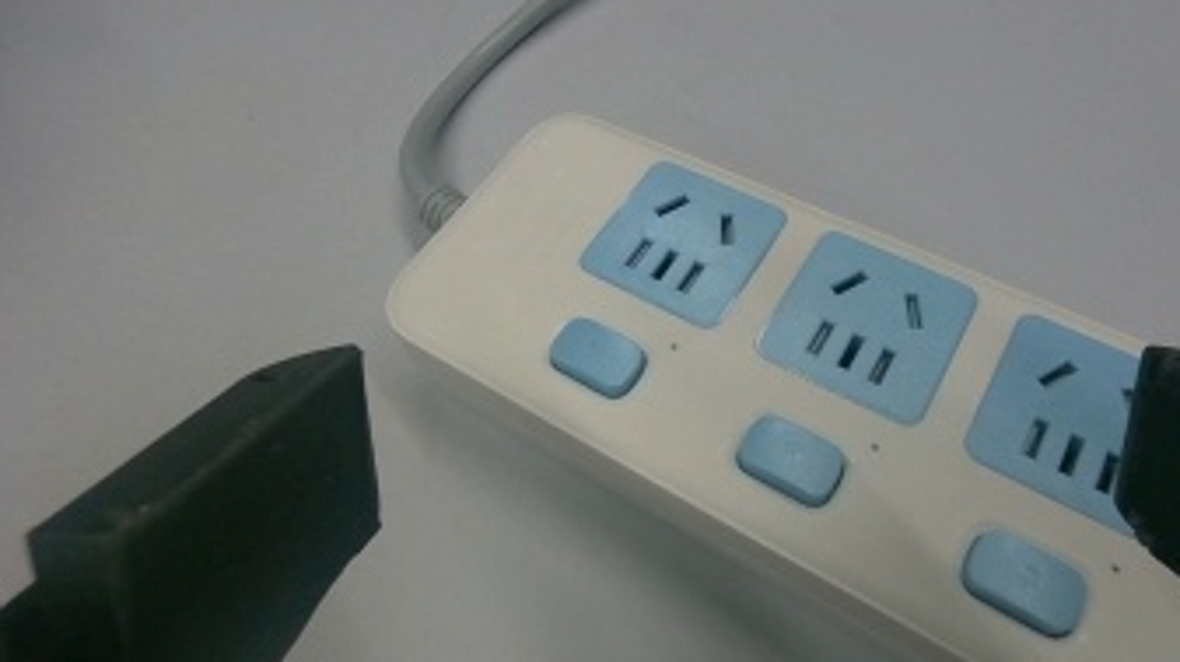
I'm curious how wide the blue switch button seen at <1024, 579> is. Answer in centimetres. Return JSON.
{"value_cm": 1.2}
Camera distance of the white power strip? Answer in centimetres. Return JSON.
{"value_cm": 14.0}
How far from the white power strip seen at <852, 408> is the blue switch button seen at <1024, 579>? Answer in centimetres. Return JSON.
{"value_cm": 3.9}
